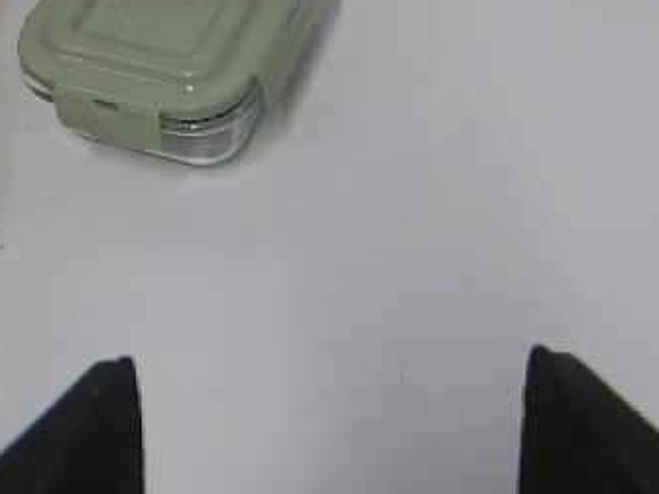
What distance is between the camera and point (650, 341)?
37.3 centimetres

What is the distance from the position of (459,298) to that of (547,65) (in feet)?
0.444

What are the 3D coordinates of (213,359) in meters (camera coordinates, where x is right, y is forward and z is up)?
(-0.045, 0.375, -0.043)

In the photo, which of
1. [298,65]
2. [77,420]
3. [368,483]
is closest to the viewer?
[77,420]

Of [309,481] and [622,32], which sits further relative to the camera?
[622,32]

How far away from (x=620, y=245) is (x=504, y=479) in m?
0.114

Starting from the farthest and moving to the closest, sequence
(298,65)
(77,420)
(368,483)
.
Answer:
1. (298,65)
2. (368,483)
3. (77,420)

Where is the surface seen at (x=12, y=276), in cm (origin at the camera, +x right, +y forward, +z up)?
(-13.0, 39.8, -1.2)

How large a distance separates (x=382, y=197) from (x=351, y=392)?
0.092 m

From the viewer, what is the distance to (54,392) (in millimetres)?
369

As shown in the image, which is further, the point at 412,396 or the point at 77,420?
the point at 412,396

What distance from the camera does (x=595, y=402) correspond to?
4.08 inches

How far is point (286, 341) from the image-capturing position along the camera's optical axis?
378 millimetres

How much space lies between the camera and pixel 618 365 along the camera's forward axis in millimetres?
368

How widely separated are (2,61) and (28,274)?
0.124 meters

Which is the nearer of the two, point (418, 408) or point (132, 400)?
point (132, 400)

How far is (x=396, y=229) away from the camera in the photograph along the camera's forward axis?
40.5 cm

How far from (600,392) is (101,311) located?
1.005 feet

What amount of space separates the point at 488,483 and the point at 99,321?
163mm

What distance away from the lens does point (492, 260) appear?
1.297 ft

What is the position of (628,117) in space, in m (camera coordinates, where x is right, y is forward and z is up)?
(0.135, 0.434, 0.059)

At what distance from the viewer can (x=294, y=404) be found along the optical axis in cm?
36.4

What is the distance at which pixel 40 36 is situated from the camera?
393 millimetres
